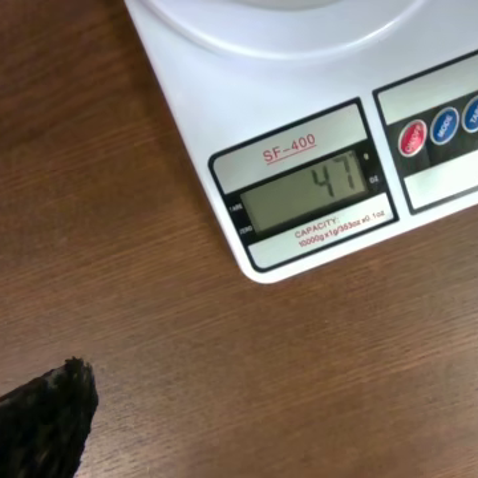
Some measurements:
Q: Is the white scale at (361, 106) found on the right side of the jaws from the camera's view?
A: Yep.
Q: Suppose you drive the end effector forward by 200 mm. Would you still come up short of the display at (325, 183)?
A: Nope.
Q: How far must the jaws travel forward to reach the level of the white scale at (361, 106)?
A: 0.114 m.
